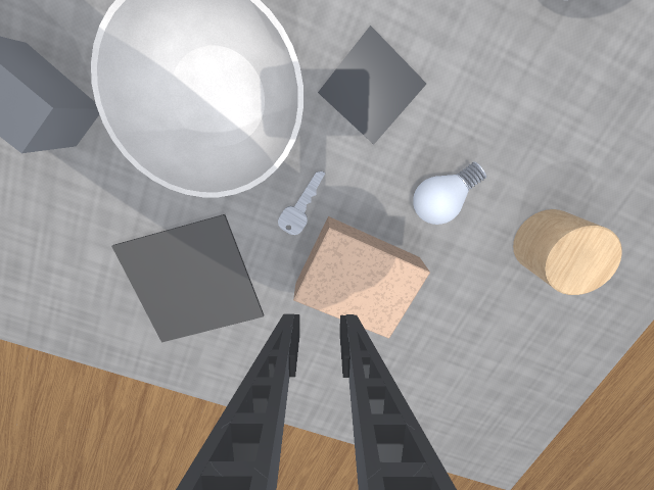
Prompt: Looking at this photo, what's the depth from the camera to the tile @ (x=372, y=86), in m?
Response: 0.22 m.

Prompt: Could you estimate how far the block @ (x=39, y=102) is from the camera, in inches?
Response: 7 in.

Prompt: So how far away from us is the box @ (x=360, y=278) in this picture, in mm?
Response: 239 mm.

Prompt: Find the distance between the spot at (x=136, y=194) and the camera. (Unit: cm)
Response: 24 cm.

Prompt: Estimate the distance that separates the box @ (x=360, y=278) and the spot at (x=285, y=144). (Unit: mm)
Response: 100 mm.

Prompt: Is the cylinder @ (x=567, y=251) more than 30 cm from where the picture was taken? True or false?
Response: False.

